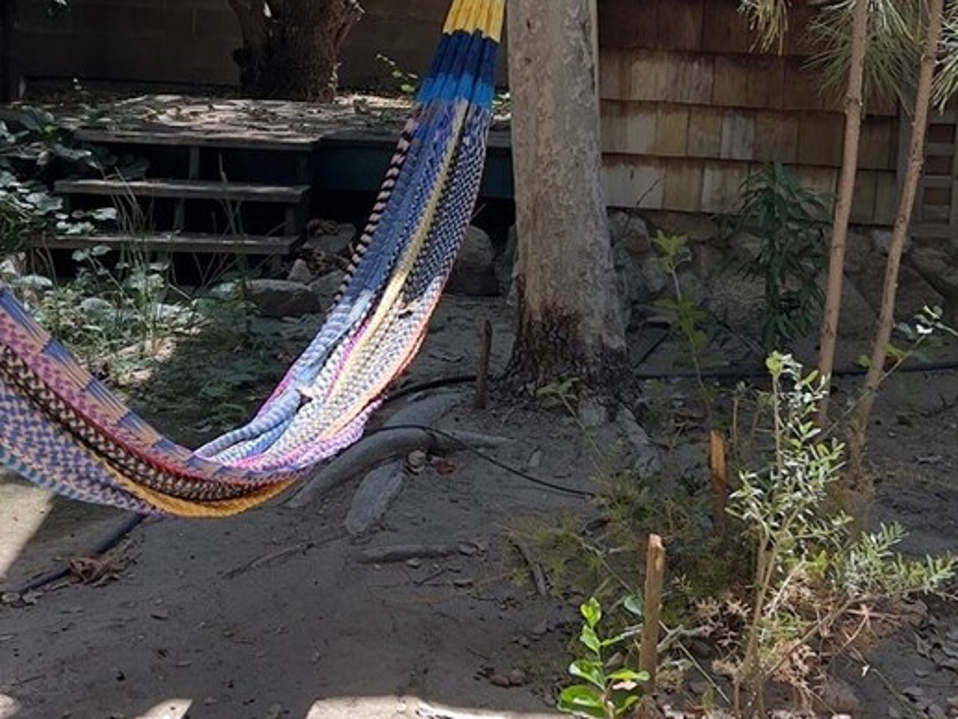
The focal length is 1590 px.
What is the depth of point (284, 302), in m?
4.711
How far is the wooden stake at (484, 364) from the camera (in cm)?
353.7
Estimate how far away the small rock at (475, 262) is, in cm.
480.1
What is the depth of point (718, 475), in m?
2.480
